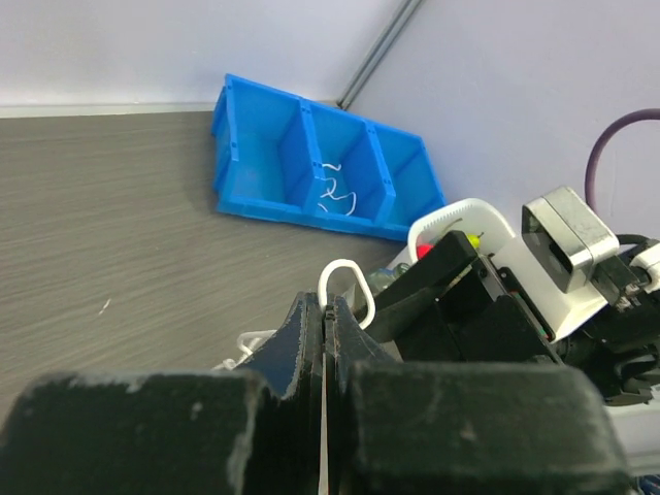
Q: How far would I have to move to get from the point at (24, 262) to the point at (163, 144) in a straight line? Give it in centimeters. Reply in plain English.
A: The real-world distance between the point at (24, 262) and the point at (163, 144) is approximately 30 centimeters.
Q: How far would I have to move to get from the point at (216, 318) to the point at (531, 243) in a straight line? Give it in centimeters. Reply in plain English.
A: The real-world distance between the point at (216, 318) and the point at (531, 243) is approximately 47 centimeters.
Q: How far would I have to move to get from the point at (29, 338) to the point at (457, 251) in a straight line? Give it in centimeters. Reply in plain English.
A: The real-world distance between the point at (29, 338) and the point at (457, 251) is approximately 49 centimeters.
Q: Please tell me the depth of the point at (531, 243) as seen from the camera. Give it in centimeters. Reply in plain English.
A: From the viewpoint of this photo, the point at (531, 243) is 22 centimeters away.
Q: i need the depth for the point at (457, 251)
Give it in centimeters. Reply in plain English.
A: From the lens, the point at (457, 251) is about 24 centimeters away.
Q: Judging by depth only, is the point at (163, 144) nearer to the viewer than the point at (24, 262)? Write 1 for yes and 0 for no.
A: 0
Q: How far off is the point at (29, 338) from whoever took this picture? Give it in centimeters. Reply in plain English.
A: The distance from the camera to the point at (29, 338) is 46 centimeters.
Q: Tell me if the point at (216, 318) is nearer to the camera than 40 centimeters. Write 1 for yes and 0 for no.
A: 0
